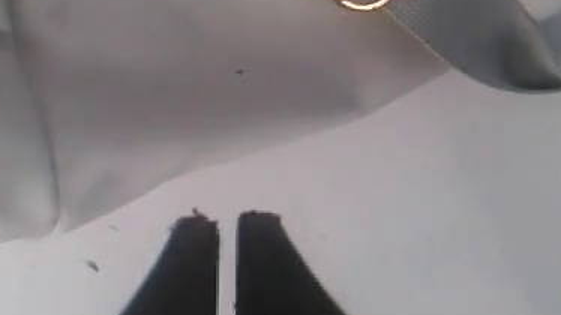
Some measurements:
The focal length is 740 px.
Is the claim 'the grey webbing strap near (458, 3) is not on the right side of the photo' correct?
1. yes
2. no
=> 2
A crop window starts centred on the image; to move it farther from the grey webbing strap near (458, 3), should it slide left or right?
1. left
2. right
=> 1
